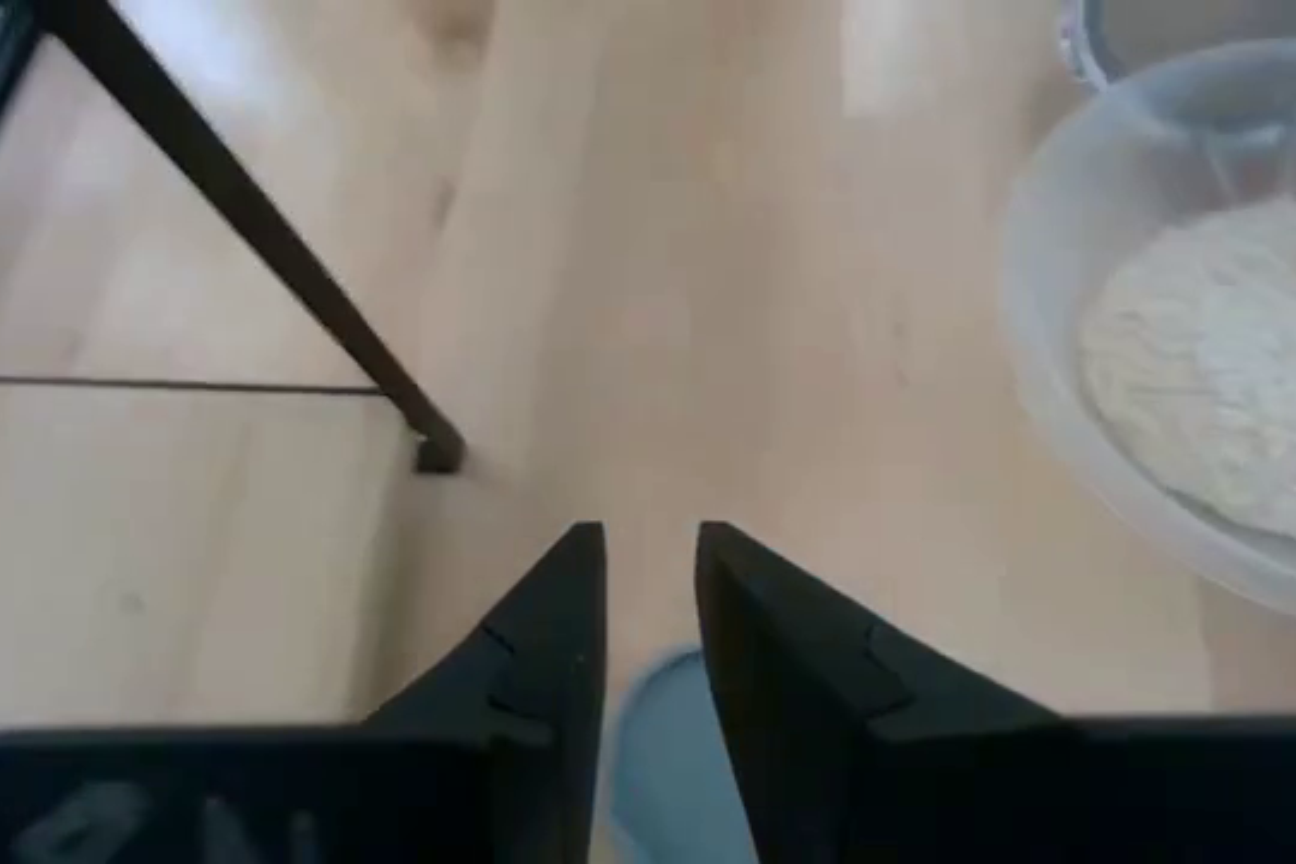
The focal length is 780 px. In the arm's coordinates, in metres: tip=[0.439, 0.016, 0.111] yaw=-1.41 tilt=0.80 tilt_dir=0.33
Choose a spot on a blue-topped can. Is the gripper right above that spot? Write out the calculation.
Blue-topped can: pixel (666, 750)
Going straight down, the gripper lands at: (701, 672)
Offset right in the picture ≈ -0.010 m
Offset up in the picture ≈ -0.020 m
Picture right, in the arm's axes = (cos(yaw), sin(yaw)) = (cos(-1.41), sin(-1.41)) = (0.160, -0.987)
Picture up, in the arm's axes = (-sin(yaw), cos(yaw)) = (0.987, 0.160)
Move = offset right × picture right + offset up × picture up = -0.010 × (0.160, -0.987) + (-0.020) × (0.987, 0.160) = (-0.021, 0.007) m
Target = tip + move = (0.439, 0.016) + (-0.021, 0.007) = (0.418, 0.023) m
Distance to move = √((-0.021)² + 0.007²) = 0.022 m
Lined up (within 0.02 m)? 0.022 ≥ 0.02, so no
